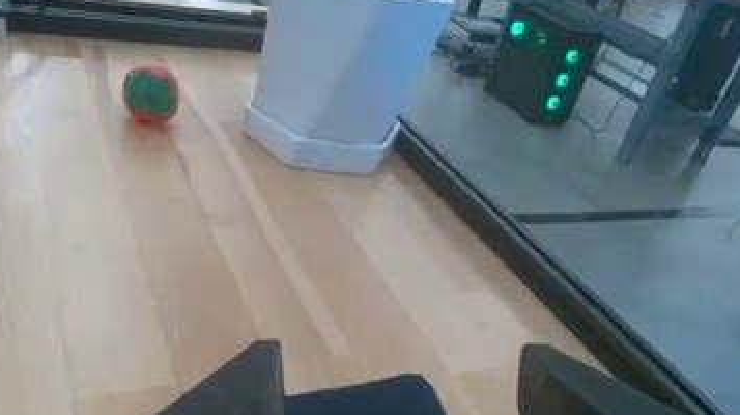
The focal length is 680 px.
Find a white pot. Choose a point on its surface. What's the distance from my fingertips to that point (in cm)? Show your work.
Where the fingertips would meet: pixel (396, 393), depth ≈ 10.9 cm
White pot: pixel (349, 34), depth ≈ 46.5 cm
Ahead = object depth - fingertip depth = 46.5 - 10.9 = 35.6 cm
Right of the fingertips ≈ 0.2 cm
Down from the fingertips ≈ -18.6 cm
Distance = √(ahead² + right² + down²) = √(35.6² + 0.2² + (-18.6)²) = 40.2 cm
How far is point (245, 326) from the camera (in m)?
0.36
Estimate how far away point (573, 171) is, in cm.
288.2
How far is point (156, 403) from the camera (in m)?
0.30
